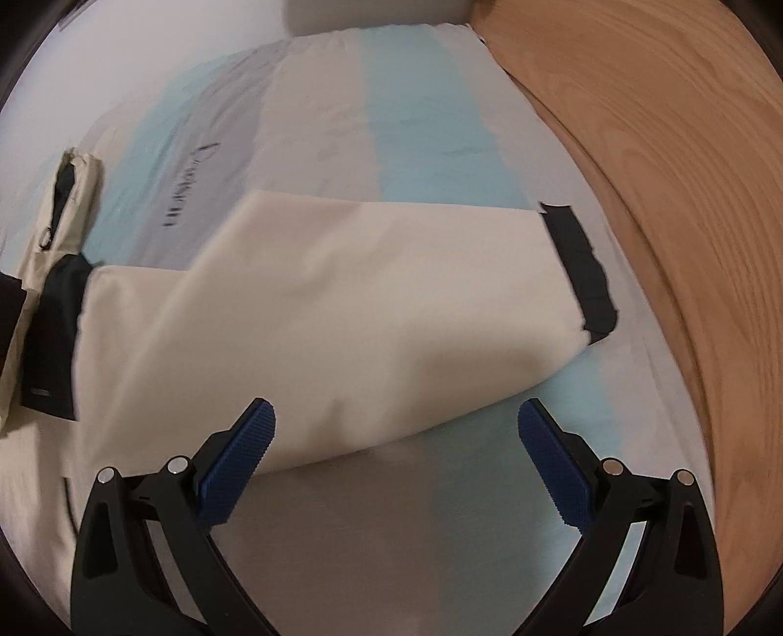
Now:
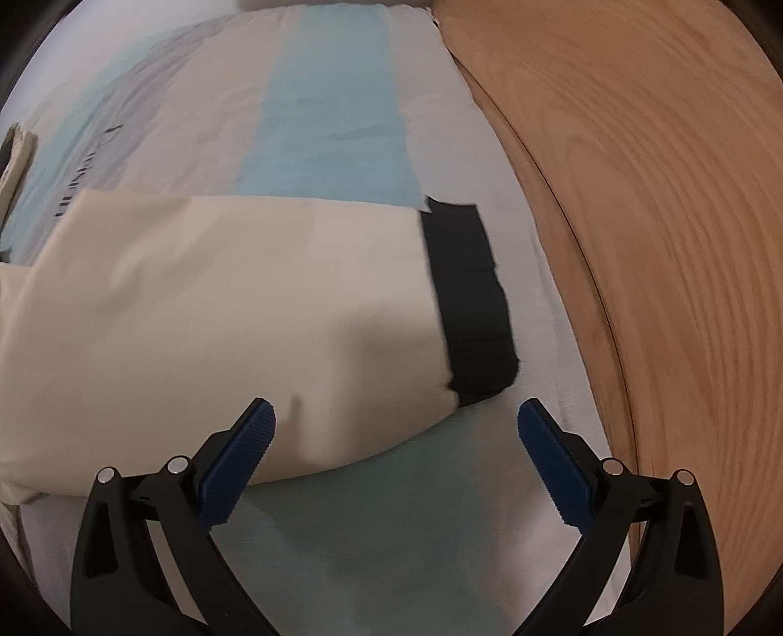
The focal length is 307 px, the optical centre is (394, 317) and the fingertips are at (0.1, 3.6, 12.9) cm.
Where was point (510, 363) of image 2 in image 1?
[610, 314]
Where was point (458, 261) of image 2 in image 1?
[571, 247]
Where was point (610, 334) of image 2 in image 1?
[671, 294]
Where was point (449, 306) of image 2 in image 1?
[573, 277]
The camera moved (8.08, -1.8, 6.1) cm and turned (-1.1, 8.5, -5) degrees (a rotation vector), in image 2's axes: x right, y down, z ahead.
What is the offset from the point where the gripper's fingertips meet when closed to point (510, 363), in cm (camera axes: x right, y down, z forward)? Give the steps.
Same point in image 1: (610, 314)
Lens distortion: too large to triangulate
Depth by eye ≈ 17.3 cm
Right of the camera ≈ 6.9 cm
Down from the camera ≈ 2.8 cm
Offset = (right, down, depth) - fingertips = (6.9, 2.8, 17.3) - (0.1, 3.6, 12.9) = (6.8, -0.8, 4.4) cm
Between the fingers? no
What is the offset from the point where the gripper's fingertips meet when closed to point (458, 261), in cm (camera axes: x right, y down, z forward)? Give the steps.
Same point in image 1: (571, 247)
Lens distortion: too large to triangulate
Depth by eye ≈ 18.6 cm
Right of the camera = (x - centre x) × depth / focal length = (458 - 394) × 18.6 / 307 = 3.9 cm
Down from the camera = (y - centre y) × depth / focal length = (261 - 317) × 18.6 / 307 = -3.4 cm
Offset = (right, down, depth) - fingertips = (3.9, -3.4, 18.6) - (0.1, 3.6, 12.9) = (3.8, -7.0, 5.7) cm
Between the fingers? no
